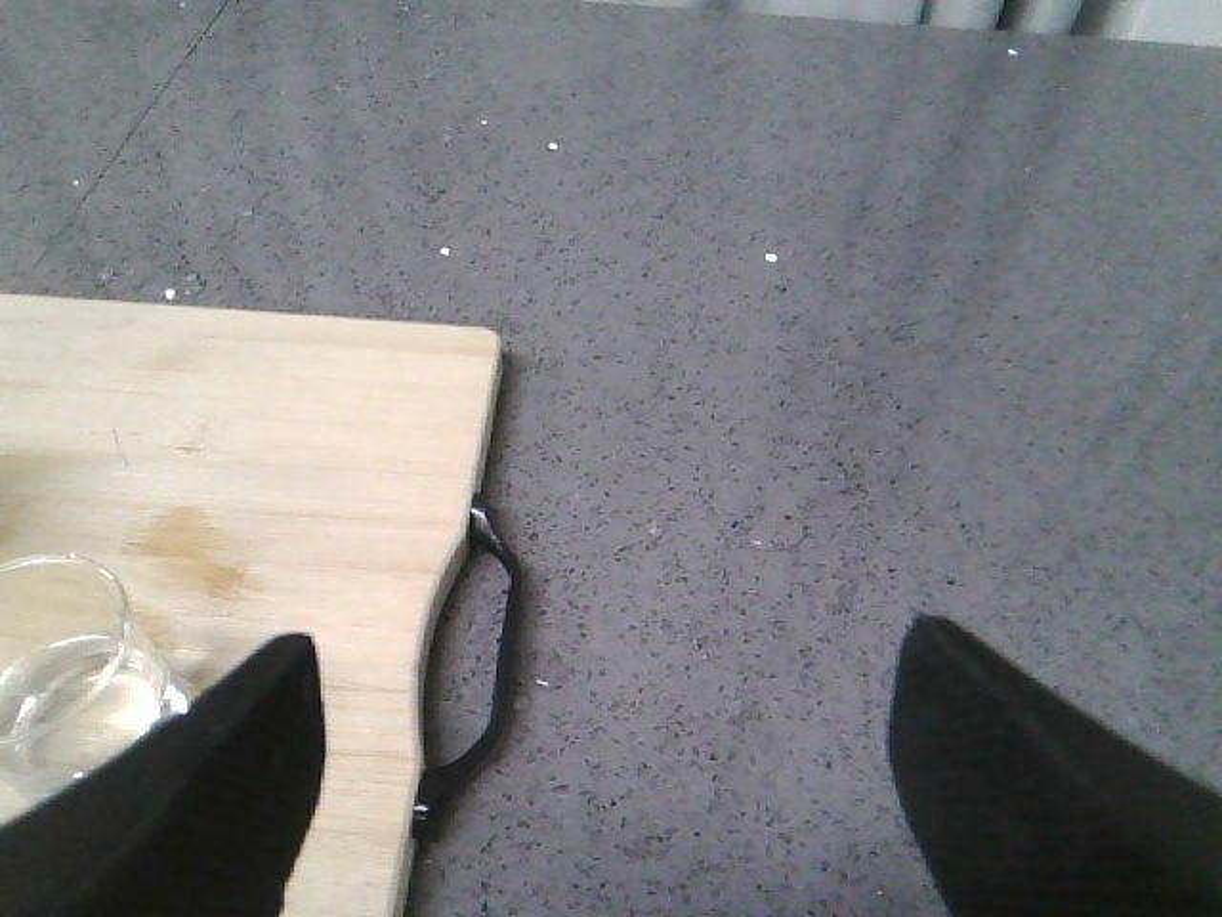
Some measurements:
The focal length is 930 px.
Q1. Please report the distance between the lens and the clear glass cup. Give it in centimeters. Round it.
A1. Roughly 28 cm.

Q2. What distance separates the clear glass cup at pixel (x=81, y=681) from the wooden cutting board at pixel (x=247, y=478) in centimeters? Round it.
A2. Roughly 8 cm.

